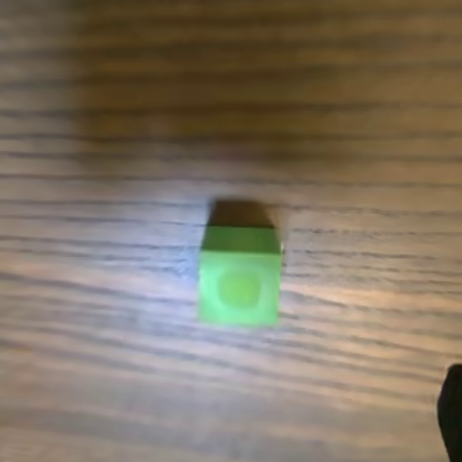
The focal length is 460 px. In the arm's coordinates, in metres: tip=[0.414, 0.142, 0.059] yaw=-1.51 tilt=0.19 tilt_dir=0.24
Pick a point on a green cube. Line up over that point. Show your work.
Green cube: at (239, 277)
Spot straight below the gripper: (220, 291)
Offset right in the image ≈ 0.005 m
Offset up in the image ≈ 0.005 m
Image right, in the arm's axes = (cos(yaw), sin(yaw)) = (cos(-1.51), sin(-1.51)) = (0.061, -0.998)
Image up, in the arm's axes = (-sin(yaw), cos(yaw)) = (0.998, 0.061)
Move = offset right · image right + offset up · image up = 0.005 · (0.061, -0.998) + 0.005 · (0.998, 0.061) = (0.005, -0.005) m
Target = tip + move = (0.414, 0.142) + (0.005, -0.005) = (0.419, 0.137) m
Length of the move = √(0.005² + (-0.005)²) = 0.007 m
Already lined up (within 0.02 m)? 0.007 < 0.02, so yes
